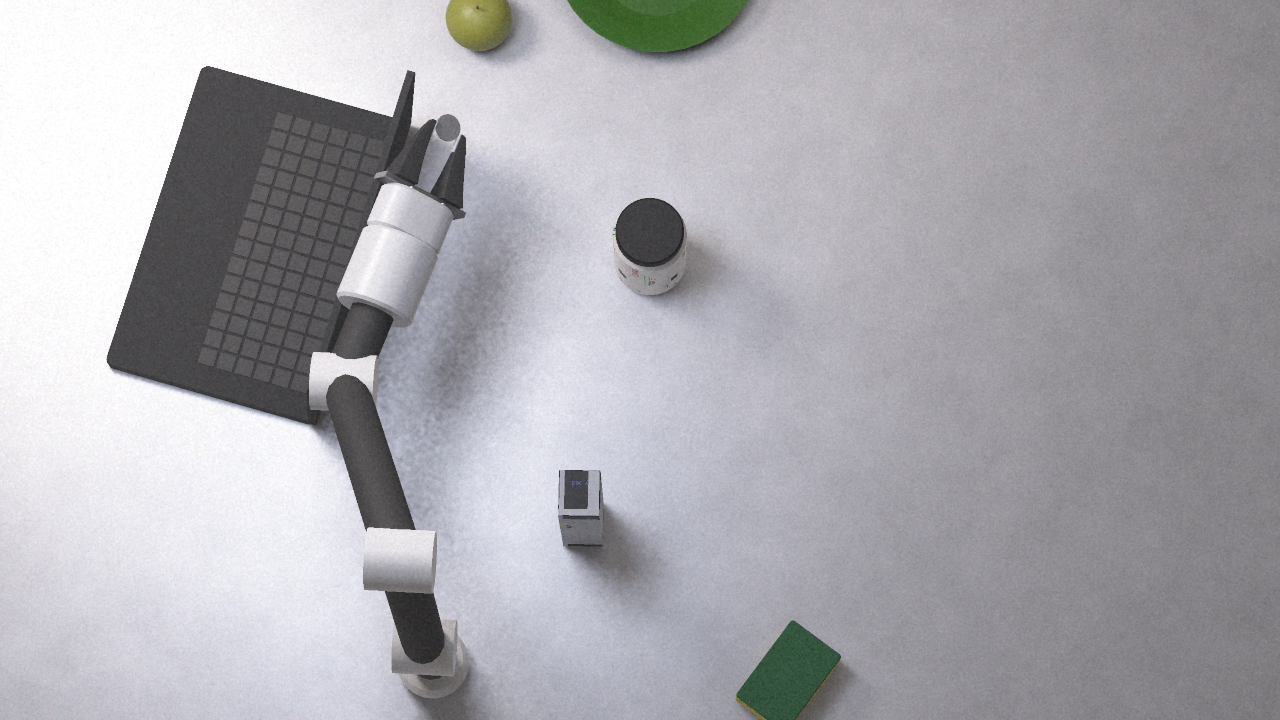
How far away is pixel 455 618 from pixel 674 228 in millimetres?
432

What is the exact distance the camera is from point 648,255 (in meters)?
3.39

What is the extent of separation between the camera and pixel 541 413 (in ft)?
11.45

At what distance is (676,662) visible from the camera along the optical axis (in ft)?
11.28

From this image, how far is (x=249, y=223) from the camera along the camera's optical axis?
3516 millimetres

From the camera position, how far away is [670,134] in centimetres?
354.5

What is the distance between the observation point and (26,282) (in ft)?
11.54

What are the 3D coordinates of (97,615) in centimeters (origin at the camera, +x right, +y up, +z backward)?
(-52.3, -24.6, -345.1)

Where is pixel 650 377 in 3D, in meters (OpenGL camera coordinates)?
(0.010, -0.017, -3.495)

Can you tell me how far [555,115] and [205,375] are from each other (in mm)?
431

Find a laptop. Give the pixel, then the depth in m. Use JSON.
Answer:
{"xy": [254, 241], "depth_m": 3.513}

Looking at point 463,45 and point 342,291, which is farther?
point 463,45

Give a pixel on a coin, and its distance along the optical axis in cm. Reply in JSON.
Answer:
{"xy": [448, 127], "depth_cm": 325.7}

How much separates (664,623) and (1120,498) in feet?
1.50

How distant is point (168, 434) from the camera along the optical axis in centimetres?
348.7

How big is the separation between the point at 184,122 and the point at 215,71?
2.36 inches

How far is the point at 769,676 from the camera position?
339.7cm

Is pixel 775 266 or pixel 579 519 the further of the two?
pixel 775 266
